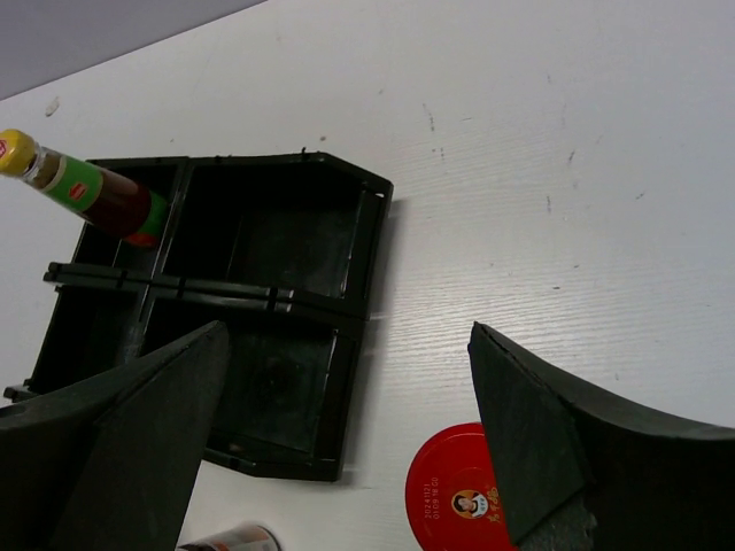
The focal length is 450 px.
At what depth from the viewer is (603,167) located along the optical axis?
0.348 meters

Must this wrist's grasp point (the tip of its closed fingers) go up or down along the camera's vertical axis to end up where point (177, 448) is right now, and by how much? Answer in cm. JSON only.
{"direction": "down", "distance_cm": 2.4}

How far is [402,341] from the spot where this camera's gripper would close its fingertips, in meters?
0.224

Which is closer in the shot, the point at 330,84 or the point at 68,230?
the point at 330,84

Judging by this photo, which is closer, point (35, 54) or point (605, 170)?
point (605, 170)

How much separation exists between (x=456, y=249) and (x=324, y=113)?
21.0cm

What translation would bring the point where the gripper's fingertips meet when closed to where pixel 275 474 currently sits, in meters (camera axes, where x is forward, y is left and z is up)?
(0.157, 0.057, -0.115)

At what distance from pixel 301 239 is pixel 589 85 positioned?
283 millimetres

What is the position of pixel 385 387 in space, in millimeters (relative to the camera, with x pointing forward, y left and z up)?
(363, -14, -85)

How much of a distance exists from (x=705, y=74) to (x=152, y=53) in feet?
2.056

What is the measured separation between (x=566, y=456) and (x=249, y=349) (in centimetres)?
37.1

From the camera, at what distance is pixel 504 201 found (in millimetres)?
369

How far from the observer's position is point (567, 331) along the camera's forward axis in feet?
1.067

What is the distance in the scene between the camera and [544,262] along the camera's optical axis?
0.345 metres

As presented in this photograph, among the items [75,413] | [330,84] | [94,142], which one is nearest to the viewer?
[75,413]

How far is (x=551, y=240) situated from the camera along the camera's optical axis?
34.7 cm

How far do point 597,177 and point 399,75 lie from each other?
21.5 cm

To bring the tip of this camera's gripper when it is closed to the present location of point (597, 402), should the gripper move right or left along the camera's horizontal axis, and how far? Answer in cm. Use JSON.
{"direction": "right", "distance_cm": 4.8}

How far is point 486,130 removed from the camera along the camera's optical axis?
0.393 m

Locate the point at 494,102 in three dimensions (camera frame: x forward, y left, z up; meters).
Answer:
(0.398, -0.112, 0.160)

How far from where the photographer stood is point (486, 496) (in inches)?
7.65

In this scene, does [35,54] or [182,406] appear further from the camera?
[35,54]

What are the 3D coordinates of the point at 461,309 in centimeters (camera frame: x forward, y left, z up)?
(35.8, -7.4, -2.2)

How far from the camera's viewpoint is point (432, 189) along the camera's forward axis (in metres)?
0.396

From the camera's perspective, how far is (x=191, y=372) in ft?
0.384

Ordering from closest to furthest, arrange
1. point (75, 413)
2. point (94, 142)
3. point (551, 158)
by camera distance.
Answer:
1. point (75, 413)
2. point (551, 158)
3. point (94, 142)

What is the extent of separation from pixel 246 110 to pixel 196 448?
1.518 ft
